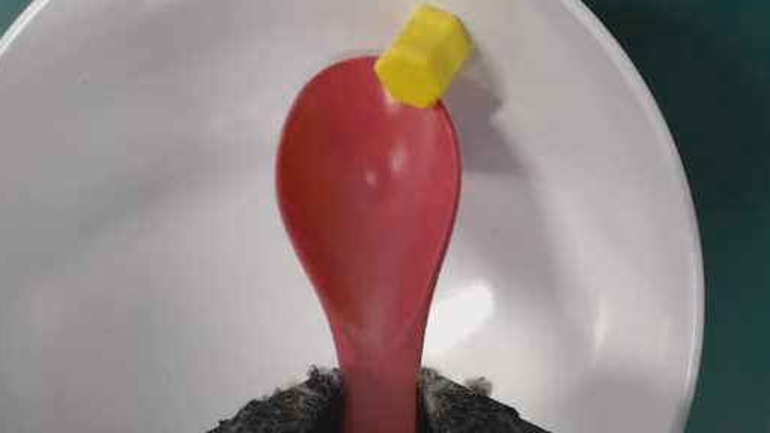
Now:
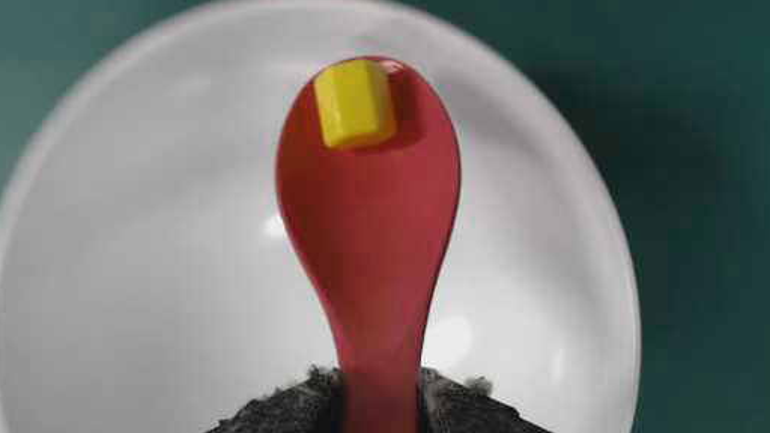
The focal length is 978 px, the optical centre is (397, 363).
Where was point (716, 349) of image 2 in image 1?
out of view
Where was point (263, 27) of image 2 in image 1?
out of view
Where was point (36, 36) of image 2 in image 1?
out of view
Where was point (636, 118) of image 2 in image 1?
[690, 59]
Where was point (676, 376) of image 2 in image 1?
[725, 345]
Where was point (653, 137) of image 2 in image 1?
[708, 81]
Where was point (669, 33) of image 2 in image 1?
out of view
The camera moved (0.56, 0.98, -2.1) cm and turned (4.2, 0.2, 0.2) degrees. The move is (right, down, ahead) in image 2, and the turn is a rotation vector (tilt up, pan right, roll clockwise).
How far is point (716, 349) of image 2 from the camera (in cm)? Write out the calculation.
In image 1: out of view, so can't triangulate
Estimated depth ≈ 26.5 cm
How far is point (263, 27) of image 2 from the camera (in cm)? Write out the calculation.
In image 1: out of view, so can't triangulate
Estimated depth ≈ 21.7 cm
